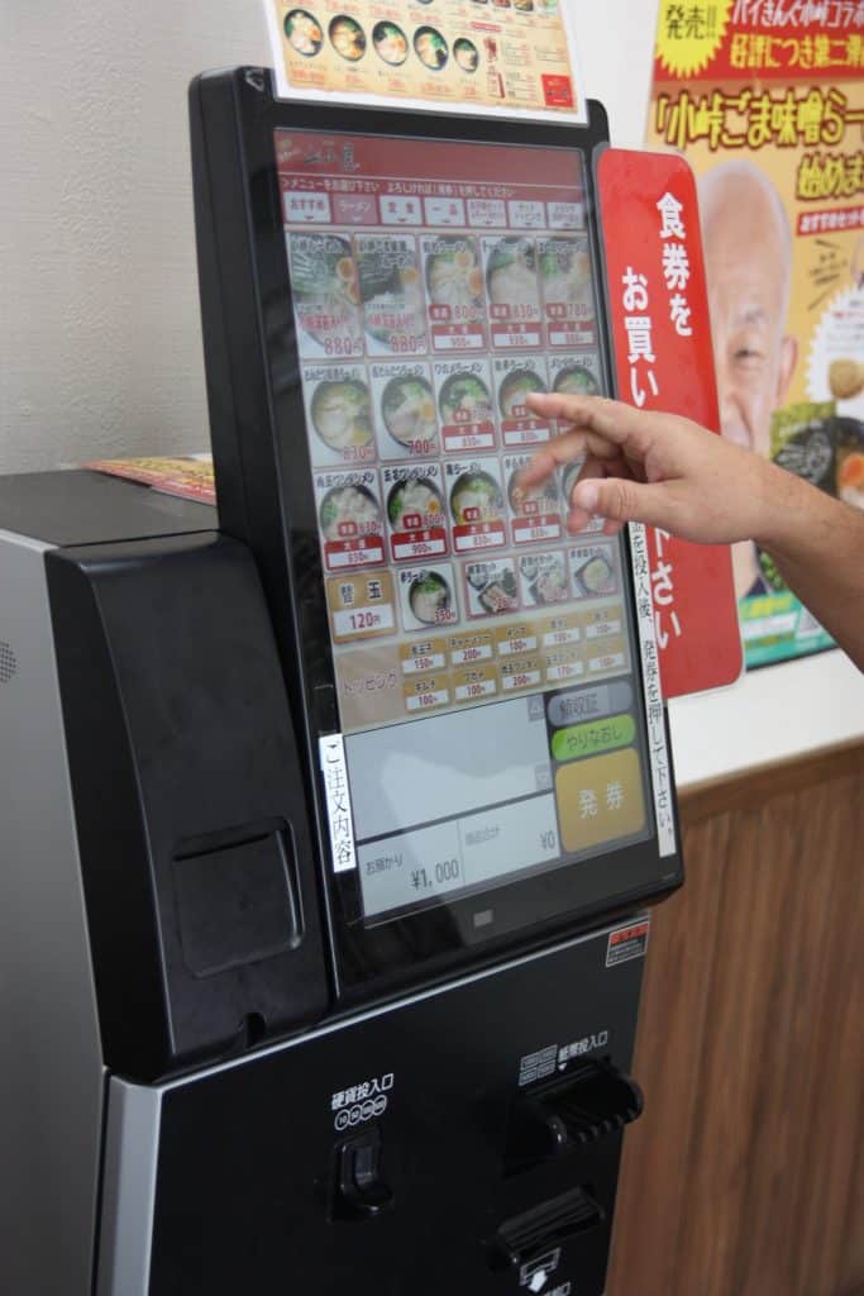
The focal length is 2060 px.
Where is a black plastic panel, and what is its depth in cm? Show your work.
Pixel: (182, 803)
Opposite edges: (152, 542), (218, 1056)
Size in pixels = sqrt((218 - 152)^2 + (1056 - 542)^2) = 518 px
Real size ≈ 36.1 cm
Distance = focal length * real size / size in pixels = 2060 * 36.1 / 518 = 143.6 cm
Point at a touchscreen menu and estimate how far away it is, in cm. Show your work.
Pixel: (457, 511)
Opposite edges: (413, 143), (496, 875)
Size in pixels = sqrt((496 - 413)^2 + (875 - 143)^2) = 737 px
Real size ≈ 56.2 cm
Distance = focal length * real size / size in pixels = 2060 * 56.2 / 737 = 157.1 cm
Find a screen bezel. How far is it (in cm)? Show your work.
Pixel: (308, 587)
Opposite edges: (262, 75), (456, 957)
Size in pixels = sqrt((456 - 262)^2 + (957 - 75)^2) = 903 px
Real size ≈ 65.5 cm
Distance = focal length * real size / size in pixels = 2060 * 65.5 / 903 = 149.4 cm
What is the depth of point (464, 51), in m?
1.583
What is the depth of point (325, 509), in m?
1.503
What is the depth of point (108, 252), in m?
2.024
